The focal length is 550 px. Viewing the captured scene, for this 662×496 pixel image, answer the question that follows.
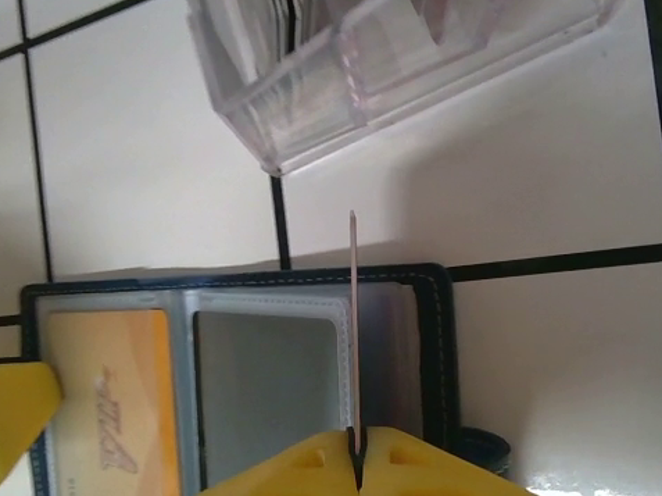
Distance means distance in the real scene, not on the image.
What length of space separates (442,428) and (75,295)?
12.7 centimetres

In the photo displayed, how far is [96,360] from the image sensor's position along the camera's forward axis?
0.177m

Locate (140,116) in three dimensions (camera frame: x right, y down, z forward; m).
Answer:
(-0.062, -0.043, 0.181)

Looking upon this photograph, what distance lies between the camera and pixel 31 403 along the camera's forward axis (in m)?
0.170

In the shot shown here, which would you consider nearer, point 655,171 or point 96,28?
point 655,171

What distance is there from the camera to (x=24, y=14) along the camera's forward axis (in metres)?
0.206

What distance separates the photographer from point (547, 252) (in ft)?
0.418

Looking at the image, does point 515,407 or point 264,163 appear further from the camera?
point 264,163

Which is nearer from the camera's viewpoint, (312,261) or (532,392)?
(532,392)

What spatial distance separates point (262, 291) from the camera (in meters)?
0.151

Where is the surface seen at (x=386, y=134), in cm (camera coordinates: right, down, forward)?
(1.5, -3.0, 14.5)

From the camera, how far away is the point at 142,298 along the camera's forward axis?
169 millimetres

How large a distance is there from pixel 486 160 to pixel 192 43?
9.9cm

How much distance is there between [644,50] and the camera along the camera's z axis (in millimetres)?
118

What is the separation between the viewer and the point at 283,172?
0.519 feet

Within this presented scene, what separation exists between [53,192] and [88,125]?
2.9 centimetres

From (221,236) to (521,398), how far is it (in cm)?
9.6
